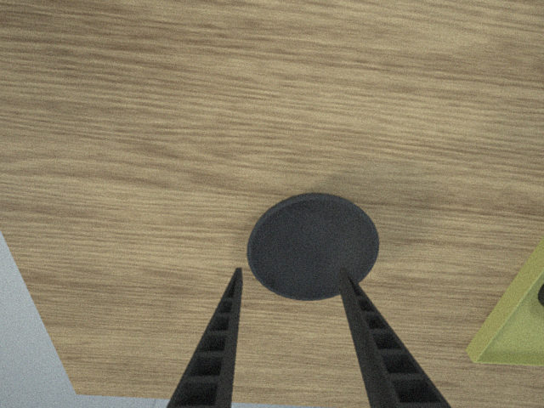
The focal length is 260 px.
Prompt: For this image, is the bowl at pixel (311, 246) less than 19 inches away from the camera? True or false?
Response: true

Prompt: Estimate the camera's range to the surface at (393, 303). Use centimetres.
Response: The depth is 24.7 centimetres.

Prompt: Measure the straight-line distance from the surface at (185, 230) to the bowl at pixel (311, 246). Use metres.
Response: I get 0.101 metres.

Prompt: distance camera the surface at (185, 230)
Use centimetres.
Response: Its depth is about 20.8 centimetres.

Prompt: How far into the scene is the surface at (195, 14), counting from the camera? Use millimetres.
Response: 142 millimetres or so.

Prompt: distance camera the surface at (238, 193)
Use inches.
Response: That's 7.6 inches.

